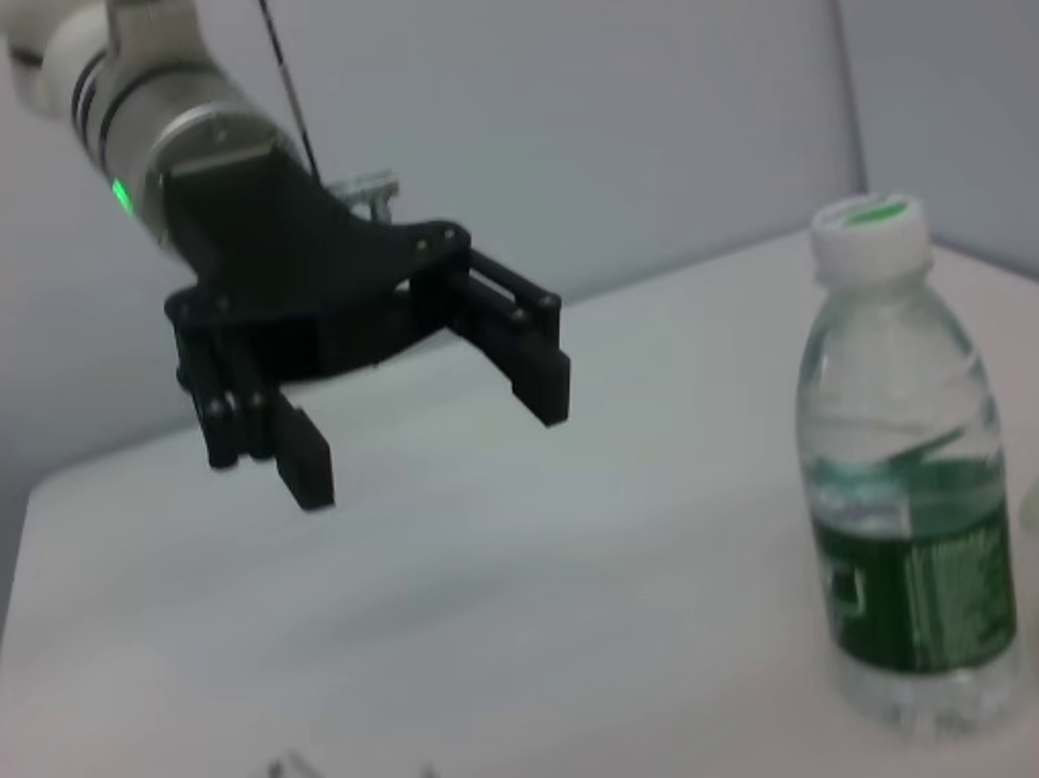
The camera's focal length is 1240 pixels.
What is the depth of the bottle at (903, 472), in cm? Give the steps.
Physical size ≈ 18.0 cm
Edge pixels: (860, 198), (946, 735)
Size in pixels = √((946 − 860)² + (735 − 198)²) = 544 px
Depth = focal length × physical size / size in pixels = 1240 × 18.0 / 544 = 41.0 cm
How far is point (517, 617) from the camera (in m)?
0.536
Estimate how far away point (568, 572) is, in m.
0.558
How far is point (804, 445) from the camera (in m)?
0.396
